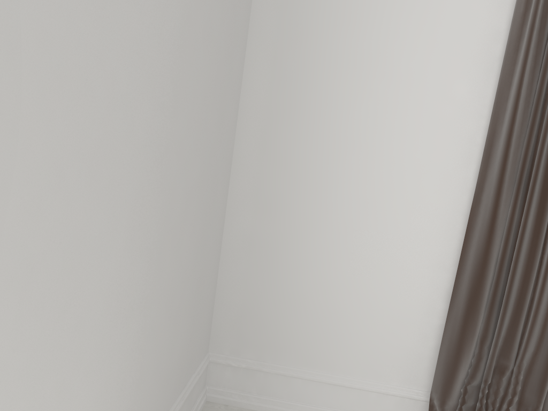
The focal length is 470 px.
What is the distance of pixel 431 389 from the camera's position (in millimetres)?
1914

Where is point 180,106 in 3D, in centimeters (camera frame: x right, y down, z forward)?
(-25, -26, 124)

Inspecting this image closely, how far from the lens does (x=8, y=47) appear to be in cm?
59

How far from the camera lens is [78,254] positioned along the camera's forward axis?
0.83 metres

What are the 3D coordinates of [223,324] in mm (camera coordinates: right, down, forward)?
(-217, 515, 2054)

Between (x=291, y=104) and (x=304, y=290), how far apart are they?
0.78 meters

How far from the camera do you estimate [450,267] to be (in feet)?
6.30

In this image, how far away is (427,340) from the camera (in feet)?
6.41

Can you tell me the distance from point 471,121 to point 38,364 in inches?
67.1

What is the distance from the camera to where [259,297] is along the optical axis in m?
2.03

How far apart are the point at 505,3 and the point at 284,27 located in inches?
33.5

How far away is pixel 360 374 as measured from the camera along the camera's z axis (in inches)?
78.7

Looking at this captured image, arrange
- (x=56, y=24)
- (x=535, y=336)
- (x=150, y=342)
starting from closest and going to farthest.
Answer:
(x=56, y=24) → (x=150, y=342) → (x=535, y=336)

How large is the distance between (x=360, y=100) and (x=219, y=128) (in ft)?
1.98

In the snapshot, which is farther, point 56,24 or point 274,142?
point 274,142

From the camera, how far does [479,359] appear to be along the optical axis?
1.83 meters

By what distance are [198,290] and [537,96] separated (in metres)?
1.41

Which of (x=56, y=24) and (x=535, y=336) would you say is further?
(x=535, y=336)

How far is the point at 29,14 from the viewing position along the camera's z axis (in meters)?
0.61

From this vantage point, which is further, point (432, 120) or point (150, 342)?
point (432, 120)

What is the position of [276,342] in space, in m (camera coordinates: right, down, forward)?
(0.01, 0.59, 2.03)

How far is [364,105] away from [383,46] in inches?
9.5

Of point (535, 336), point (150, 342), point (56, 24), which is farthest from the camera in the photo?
point (535, 336)
